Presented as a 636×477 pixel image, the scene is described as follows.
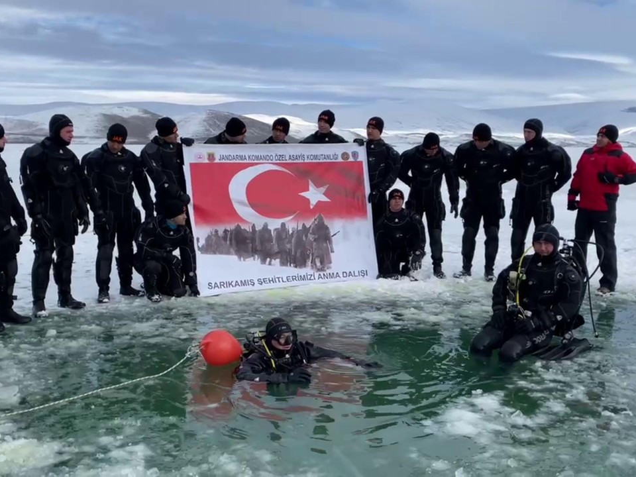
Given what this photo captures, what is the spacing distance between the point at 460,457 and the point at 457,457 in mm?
17

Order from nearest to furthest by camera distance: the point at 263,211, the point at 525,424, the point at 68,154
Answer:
the point at 525,424 → the point at 68,154 → the point at 263,211

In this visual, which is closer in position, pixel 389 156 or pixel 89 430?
pixel 89 430

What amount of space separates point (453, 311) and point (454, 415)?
307 cm

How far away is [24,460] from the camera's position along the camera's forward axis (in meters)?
4.12

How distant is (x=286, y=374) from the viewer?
18.0 ft

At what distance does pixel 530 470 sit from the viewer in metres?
4.16

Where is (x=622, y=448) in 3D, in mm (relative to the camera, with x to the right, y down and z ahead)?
(1951, 1345, 4456)

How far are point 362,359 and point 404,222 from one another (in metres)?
3.45

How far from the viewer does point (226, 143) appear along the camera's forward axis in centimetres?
897

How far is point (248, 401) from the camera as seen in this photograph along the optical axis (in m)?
5.14

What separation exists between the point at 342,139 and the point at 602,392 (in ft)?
17.3

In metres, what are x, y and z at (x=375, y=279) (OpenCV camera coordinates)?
(0.79, 0.56, 9.36)

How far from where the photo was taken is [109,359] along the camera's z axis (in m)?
6.05

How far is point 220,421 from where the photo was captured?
4774 mm

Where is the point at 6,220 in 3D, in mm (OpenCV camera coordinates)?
(-3100, -182, 6692)

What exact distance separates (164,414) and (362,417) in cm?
142

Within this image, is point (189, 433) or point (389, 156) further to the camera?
point (389, 156)

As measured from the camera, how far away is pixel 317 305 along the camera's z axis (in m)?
8.17

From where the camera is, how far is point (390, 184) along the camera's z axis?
9451 millimetres

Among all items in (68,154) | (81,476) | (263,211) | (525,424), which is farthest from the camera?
(263,211)

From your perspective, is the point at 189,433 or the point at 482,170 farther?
the point at 482,170

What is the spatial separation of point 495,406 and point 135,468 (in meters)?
2.63
